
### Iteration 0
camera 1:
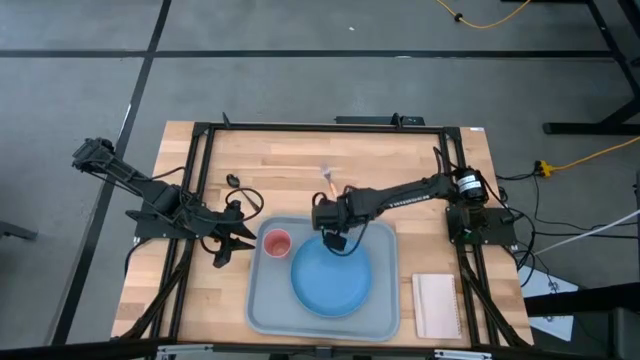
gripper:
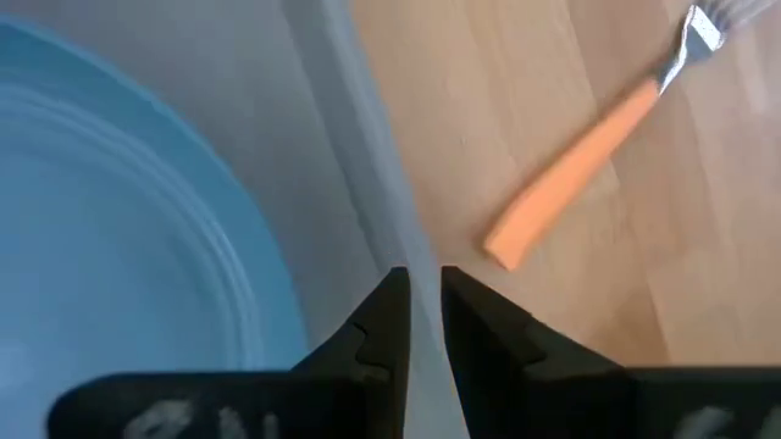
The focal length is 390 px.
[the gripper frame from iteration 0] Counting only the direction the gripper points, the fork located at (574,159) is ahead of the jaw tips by 90 millimetres.
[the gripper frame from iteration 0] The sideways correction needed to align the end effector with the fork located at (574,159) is 78 millimetres to the right.

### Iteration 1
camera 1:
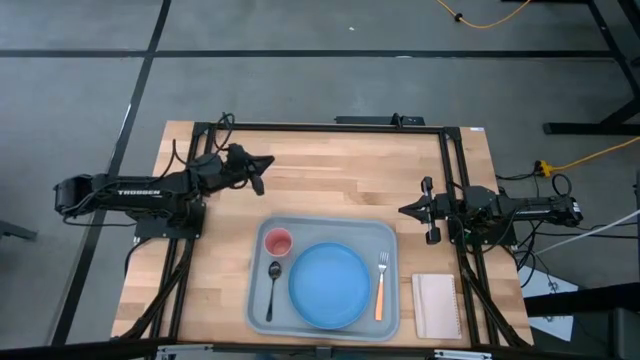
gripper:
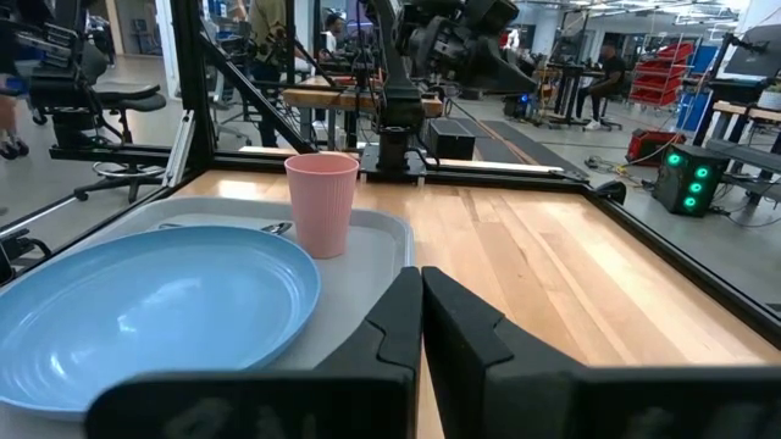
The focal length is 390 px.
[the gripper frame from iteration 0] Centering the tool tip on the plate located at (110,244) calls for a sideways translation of 128 millimetres to the left.
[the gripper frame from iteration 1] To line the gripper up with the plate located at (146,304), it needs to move 231 millimetres to the left.
